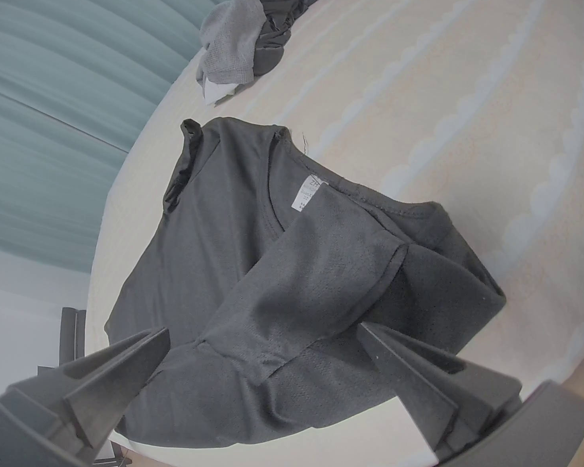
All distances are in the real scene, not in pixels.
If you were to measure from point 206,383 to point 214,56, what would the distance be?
42.1 centimetres

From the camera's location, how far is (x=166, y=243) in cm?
28.5

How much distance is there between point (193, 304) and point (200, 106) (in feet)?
1.409

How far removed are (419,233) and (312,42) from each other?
303 millimetres

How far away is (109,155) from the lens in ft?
3.612

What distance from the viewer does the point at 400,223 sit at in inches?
4.64

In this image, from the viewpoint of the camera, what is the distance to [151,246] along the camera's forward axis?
31.5 centimetres

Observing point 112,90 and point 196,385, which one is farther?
point 112,90

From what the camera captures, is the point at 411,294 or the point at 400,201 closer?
the point at 411,294

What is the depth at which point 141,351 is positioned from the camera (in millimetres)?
59

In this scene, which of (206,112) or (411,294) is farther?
(206,112)

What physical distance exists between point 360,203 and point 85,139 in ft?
5.887

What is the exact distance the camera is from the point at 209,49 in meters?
0.227

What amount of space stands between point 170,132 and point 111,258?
458 mm

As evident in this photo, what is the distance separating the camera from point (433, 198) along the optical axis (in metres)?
0.117

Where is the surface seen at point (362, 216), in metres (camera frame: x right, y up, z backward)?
(0.043, 0.010, -0.125)

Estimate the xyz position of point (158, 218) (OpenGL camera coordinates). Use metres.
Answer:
(-0.251, 0.029, -0.339)

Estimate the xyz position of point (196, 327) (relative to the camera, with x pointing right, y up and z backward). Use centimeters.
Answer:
(-10.1, -10.4, -19.7)

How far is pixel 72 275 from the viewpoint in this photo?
146.2 cm

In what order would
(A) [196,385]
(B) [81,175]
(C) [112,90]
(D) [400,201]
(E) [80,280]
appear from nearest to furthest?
(D) [400,201]
(A) [196,385]
(C) [112,90]
(B) [81,175]
(E) [80,280]

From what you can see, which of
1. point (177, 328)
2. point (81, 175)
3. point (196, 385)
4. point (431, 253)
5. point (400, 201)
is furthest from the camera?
point (81, 175)

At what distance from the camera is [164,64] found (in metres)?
0.920

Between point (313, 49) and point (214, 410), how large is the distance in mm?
436
